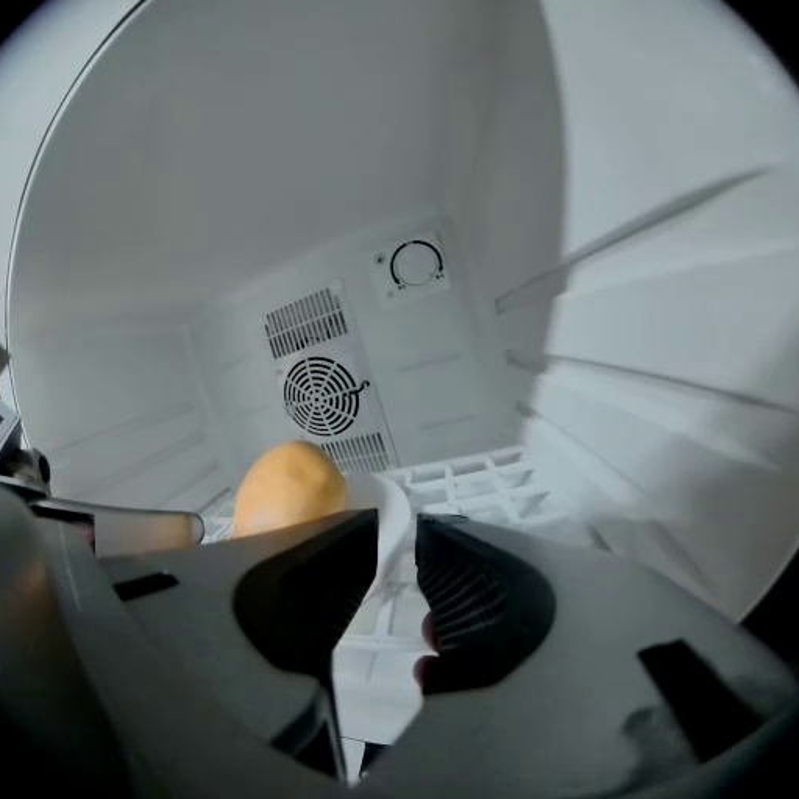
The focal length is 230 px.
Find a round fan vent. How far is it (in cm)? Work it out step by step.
Position in the image: (320, 389)
Endpoints: (287, 373), (355, 418)
Apparent size = √((355 − 287)² + (418 − 373)²) = 82 px
Physical size ≈ 8.0 cm
Depth = focal length × physical size / apparent size = 230 × 8.0 / 82 = 22.4 cm
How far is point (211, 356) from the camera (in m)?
0.23
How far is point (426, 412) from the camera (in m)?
0.22
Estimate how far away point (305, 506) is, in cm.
11.7
